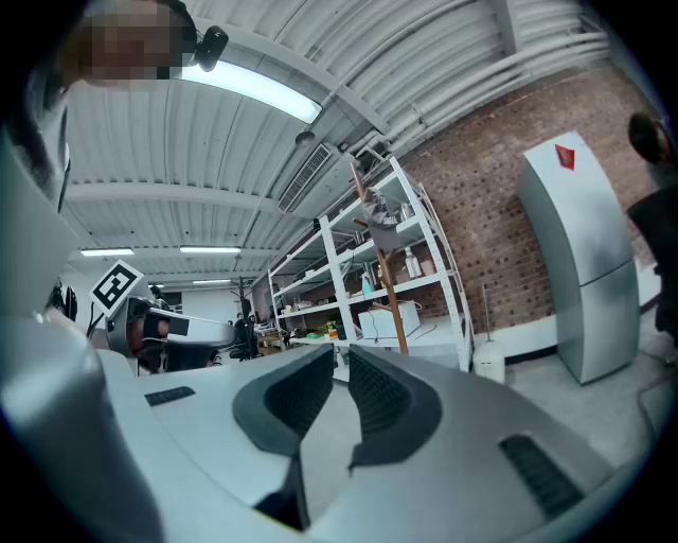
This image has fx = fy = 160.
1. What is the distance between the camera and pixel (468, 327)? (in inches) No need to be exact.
42 inches
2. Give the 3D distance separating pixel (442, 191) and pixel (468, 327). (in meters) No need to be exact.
1.34 meters
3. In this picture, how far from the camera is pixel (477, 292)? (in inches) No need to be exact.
48 inches
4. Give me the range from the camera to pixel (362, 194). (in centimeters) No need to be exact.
76 centimeters
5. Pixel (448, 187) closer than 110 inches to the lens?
yes
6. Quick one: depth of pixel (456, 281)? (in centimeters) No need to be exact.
125 centimeters
